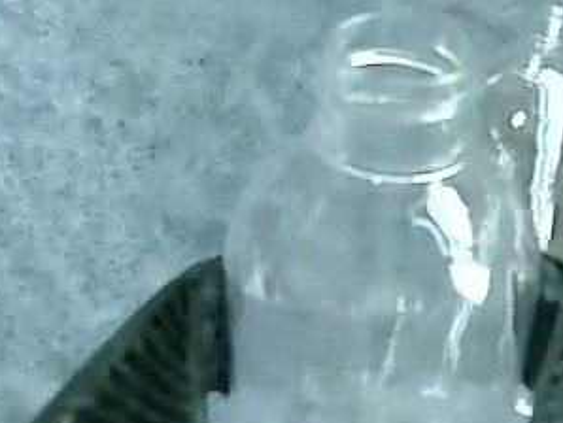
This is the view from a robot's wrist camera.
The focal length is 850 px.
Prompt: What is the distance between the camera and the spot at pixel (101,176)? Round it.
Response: 9 in

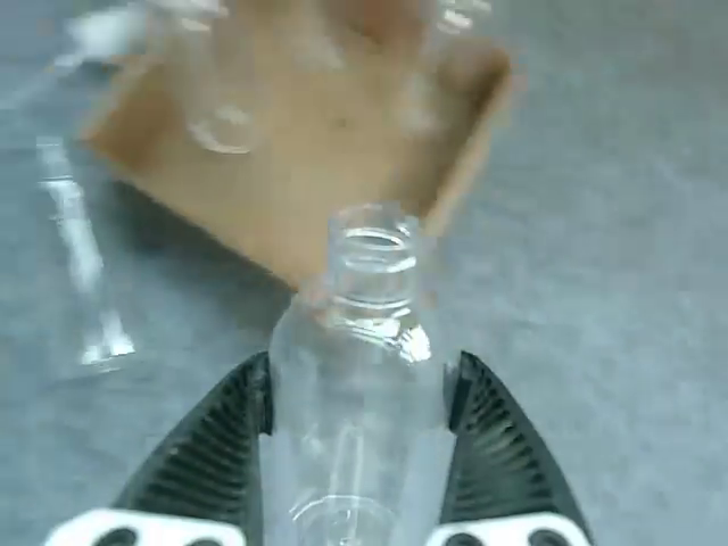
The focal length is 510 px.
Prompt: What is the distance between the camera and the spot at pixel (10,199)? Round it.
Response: 10 in

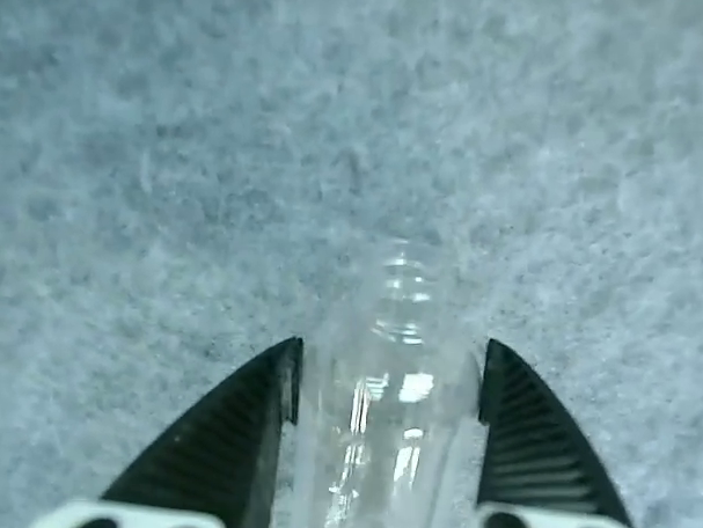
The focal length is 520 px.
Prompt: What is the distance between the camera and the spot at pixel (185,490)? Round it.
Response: 3 in

